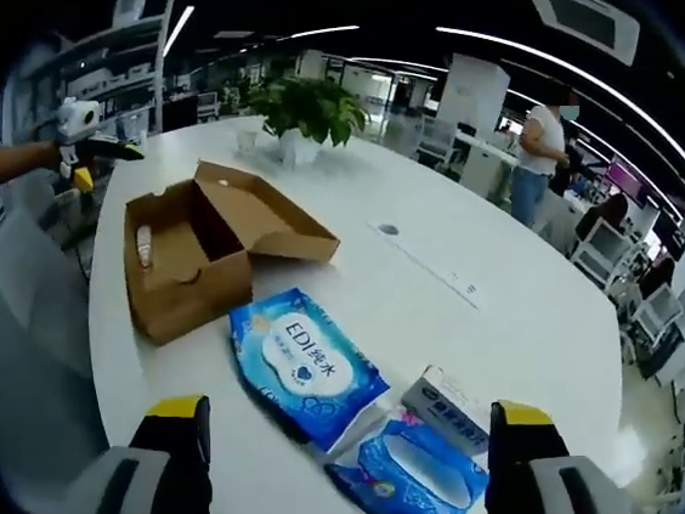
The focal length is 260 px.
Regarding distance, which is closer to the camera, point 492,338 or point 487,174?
point 492,338

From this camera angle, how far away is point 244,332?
26.1 centimetres

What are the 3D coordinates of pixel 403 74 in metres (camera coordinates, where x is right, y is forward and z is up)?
(1.392, 4.845, 4.356)

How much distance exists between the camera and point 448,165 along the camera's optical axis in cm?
307.0

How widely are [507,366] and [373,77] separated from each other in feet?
21.34

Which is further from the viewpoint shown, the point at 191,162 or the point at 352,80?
the point at 352,80

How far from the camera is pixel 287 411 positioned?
19.9 cm

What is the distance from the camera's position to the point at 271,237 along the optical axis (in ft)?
0.96

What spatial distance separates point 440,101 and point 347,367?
19.416 feet

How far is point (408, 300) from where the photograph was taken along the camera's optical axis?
391 millimetres

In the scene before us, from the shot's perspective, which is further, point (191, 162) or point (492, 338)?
point (191, 162)

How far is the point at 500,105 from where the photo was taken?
390.4cm

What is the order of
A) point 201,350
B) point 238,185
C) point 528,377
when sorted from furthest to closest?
point 238,185 > point 528,377 > point 201,350

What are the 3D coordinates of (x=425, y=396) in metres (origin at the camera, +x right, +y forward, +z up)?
(0.085, 0.224, -0.141)

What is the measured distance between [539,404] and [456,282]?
0.27 m

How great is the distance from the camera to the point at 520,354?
33.0cm

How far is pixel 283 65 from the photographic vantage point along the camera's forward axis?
485.2cm

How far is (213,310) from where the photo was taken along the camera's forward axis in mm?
296

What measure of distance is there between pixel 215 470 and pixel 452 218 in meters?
0.73

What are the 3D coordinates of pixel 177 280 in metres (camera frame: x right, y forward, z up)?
(-0.179, 0.238, -0.021)

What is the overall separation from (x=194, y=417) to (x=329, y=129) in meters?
0.78

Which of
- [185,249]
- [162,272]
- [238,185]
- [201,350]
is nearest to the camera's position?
[201,350]

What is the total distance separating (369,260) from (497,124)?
5656mm
